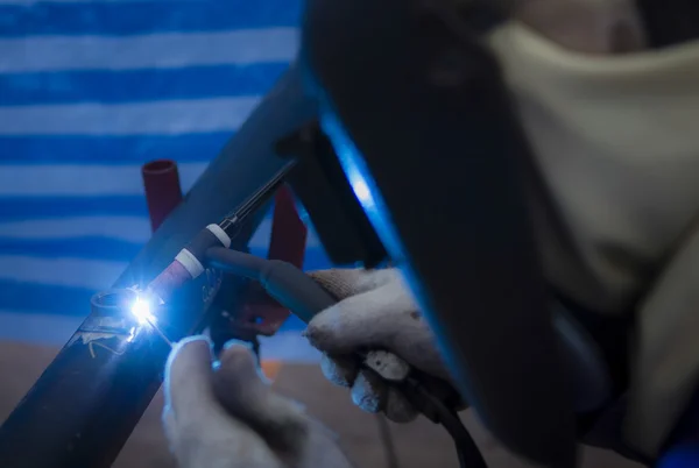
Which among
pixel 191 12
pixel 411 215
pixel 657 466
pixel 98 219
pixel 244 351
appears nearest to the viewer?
pixel 411 215

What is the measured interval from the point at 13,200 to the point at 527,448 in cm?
128

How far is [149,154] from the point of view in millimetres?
1199

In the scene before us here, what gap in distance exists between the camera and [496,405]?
295mm

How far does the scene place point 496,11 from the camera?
267mm

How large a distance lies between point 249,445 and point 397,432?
62 cm

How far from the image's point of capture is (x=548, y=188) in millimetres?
287

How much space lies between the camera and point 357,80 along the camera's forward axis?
0.83ft

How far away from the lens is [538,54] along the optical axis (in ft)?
0.89

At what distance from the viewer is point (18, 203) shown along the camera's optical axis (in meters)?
1.27

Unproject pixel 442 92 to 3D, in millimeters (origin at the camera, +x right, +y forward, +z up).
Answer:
(38, 246, 59)

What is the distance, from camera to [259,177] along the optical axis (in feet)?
2.52

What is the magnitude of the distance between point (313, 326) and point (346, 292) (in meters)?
0.09

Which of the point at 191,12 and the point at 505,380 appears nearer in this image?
the point at 505,380

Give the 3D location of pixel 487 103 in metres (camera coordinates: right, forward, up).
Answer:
(0.06, 0.25, 0.06)

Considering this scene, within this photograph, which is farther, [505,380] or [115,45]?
[115,45]

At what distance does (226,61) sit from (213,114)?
107mm

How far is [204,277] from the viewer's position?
25.0 inches

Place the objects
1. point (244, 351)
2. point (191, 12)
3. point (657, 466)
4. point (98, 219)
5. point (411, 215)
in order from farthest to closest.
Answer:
point (98, 219)
point (191, 12)
point (244, 351)
point (657, 466)
point (411, 215)

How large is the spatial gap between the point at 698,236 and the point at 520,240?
9cm

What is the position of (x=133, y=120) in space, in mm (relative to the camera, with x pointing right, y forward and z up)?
(-425, 1168, 223)

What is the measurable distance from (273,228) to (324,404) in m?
0.38

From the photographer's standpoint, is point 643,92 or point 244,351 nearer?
point 643,92
